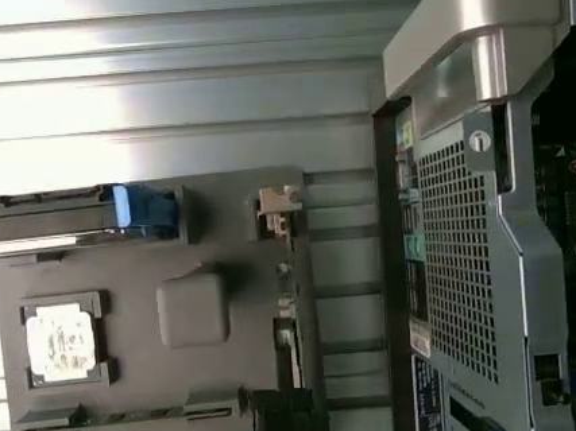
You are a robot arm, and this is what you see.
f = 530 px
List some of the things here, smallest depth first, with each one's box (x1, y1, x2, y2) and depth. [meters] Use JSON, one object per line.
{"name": "gray square block", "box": [156, 269, 229, 349], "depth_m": 0.226}
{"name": "cpu processor chip", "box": [26, 303, 97, 383], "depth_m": 0.347}

